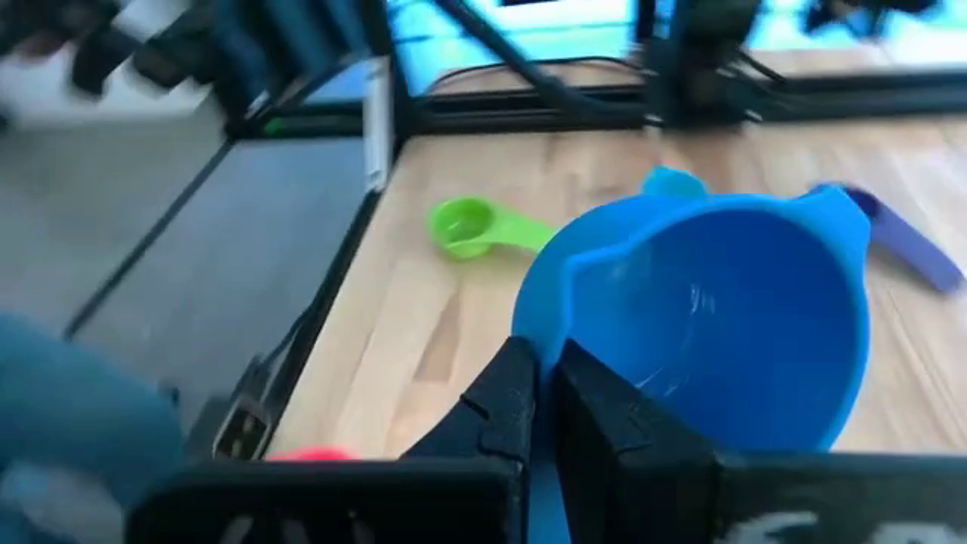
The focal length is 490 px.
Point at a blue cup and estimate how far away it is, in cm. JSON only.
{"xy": [700, 284], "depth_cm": 14.3}
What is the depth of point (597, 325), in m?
0.143
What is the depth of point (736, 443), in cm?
13.0
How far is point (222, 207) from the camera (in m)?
0.621
